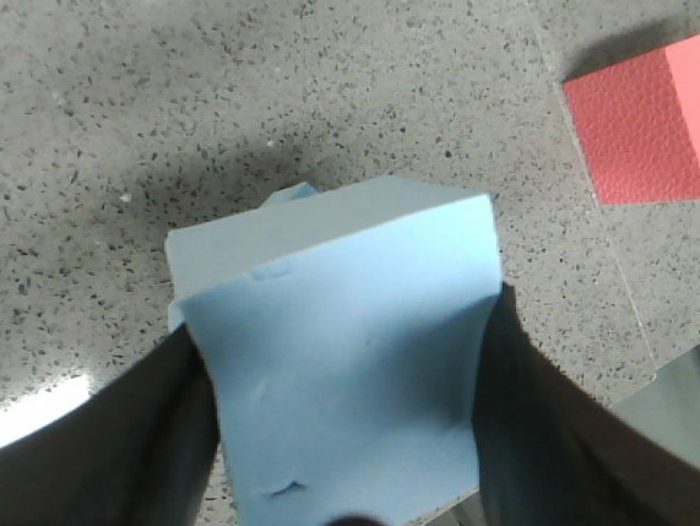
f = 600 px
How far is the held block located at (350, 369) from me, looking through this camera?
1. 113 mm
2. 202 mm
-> 1.
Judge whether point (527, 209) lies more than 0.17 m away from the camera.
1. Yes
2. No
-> 1.
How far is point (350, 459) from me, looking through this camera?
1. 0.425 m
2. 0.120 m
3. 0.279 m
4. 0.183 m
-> 2.
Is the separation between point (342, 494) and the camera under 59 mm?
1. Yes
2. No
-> 2.
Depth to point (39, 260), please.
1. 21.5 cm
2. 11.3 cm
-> 1.
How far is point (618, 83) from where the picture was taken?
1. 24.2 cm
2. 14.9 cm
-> 1.
